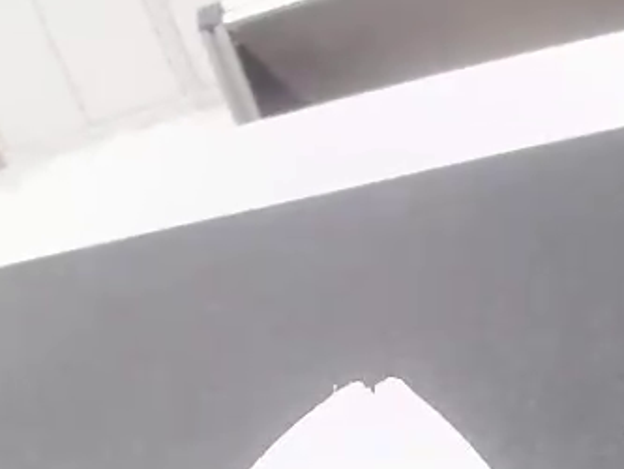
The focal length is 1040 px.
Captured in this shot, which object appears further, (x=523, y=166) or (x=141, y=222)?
(x=141, y=222)

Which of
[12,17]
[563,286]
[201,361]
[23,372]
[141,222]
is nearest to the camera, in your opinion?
[563,286]

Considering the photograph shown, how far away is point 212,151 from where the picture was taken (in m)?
1.110

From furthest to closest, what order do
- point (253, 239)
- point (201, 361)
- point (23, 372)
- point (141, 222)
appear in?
point (141, 222) > point (253, 239) > point (23, 372) > point (201, 361)

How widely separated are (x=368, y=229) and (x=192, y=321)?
0.502 ft

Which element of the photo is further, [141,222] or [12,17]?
[12,17]

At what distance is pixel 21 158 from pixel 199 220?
11.169 ft

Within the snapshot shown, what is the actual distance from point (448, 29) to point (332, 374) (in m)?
0.882

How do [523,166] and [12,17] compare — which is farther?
[12,17]

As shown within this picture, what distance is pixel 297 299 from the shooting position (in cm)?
75.0

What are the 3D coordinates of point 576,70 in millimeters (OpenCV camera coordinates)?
(250, -156, 951)

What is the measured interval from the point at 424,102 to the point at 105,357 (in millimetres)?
425

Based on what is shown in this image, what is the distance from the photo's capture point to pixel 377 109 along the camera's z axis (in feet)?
3.423

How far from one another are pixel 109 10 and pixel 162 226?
297.7 cm

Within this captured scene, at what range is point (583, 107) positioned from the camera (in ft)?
2.845

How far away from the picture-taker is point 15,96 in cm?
401.4

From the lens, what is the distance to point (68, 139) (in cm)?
405.8

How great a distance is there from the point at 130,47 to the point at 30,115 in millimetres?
549

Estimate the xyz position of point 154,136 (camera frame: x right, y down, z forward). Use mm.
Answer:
(-594, -370, 3867)

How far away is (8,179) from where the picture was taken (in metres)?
4.047

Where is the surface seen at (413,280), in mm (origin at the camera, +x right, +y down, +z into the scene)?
(69, 32, 713)

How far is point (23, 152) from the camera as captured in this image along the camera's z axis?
4.137 meters

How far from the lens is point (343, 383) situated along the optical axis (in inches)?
24.88
